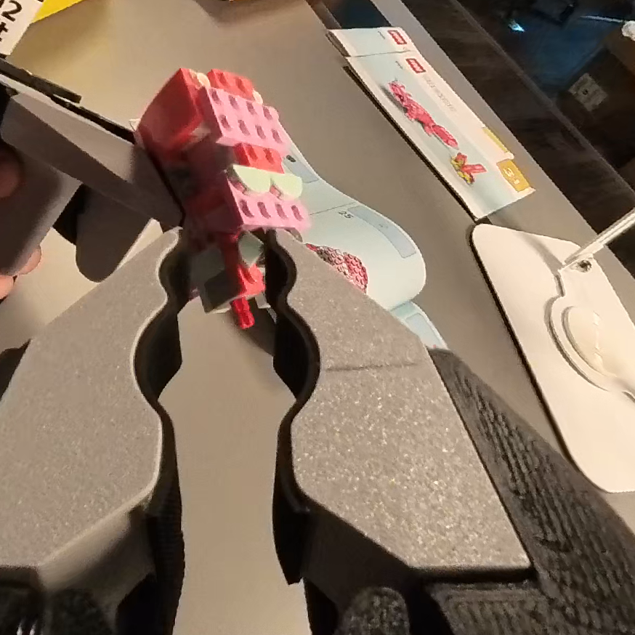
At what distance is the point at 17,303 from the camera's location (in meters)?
0.266

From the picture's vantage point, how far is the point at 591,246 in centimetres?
52.6

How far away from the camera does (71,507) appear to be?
0.068m

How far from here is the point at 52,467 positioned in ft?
0.236

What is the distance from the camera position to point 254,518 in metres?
0.282

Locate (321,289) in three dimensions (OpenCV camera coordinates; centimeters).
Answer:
(-0.1, -0.6, 11.2)

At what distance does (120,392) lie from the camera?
8.4 centimetres

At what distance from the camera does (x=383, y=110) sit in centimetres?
55.2

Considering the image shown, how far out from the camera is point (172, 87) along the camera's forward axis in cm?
15.4

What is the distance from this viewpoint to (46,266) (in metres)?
0.285
